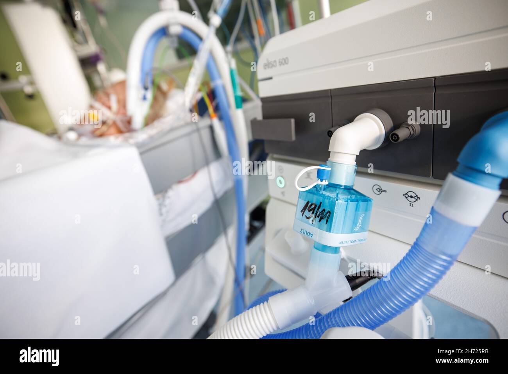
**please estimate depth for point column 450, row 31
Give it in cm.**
roughly 20.4 cm

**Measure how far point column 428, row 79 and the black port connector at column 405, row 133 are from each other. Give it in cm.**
roughly 4.6 cm

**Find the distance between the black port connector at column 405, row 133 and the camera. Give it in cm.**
roughly 23.0 cm

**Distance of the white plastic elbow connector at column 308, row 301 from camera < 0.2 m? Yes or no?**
no

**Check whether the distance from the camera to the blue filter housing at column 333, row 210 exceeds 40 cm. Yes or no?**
no

